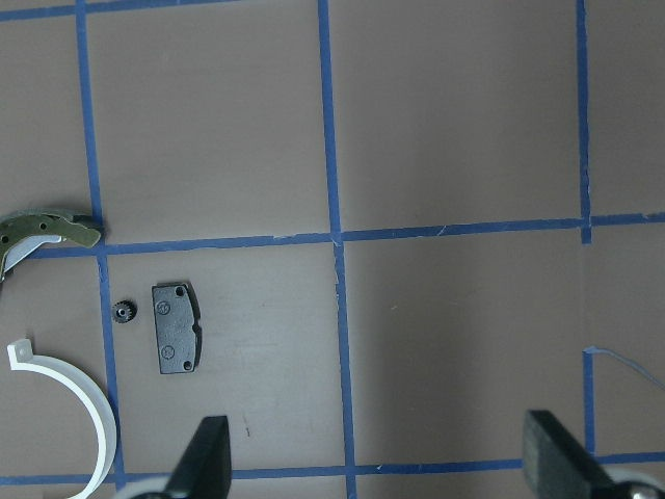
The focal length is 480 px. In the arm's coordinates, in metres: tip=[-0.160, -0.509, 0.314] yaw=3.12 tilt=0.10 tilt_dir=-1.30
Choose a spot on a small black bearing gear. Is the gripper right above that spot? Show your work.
Small black bearing gear: pixel (123, 312)
Where the gripper would land: (360, 303)
Gap right in the picture: about -0.239 m
Gap up in the picture: about -0.005 m
Picture right, in the arm's axes = (cos(yaw), sin(yaw)) = (cos(3.12), sin(3.12)) = (-1.000, 0.022)
Picture up, in the arm's axes = (-sin(yaw), cos(yaw)) = (-0.022, -1.000)
Move = gap right * picture right + gap up * picture up = -0.239 * (-1.000, 0.022) + (-0.005) * (-0.022, -1.000) = (0.239, 0.000) m
New position = tip + move = (-0.160, -0.509) + (0.239, 0.000) = (0.079, -0.509) m
Distance to move = sqrt(0.239^2 + 0.000^2) = 0.239 m
Lined up (within 0.02 m)? 0.239 >= 0.02, so no
